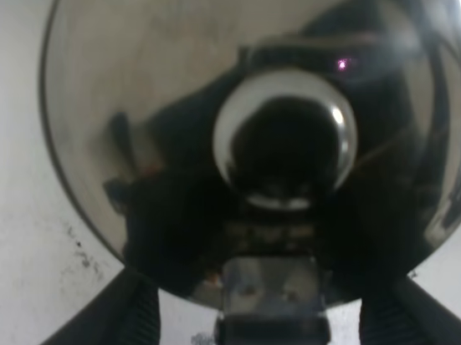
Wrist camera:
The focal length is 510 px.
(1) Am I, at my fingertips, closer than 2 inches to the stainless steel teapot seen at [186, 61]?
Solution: Nope
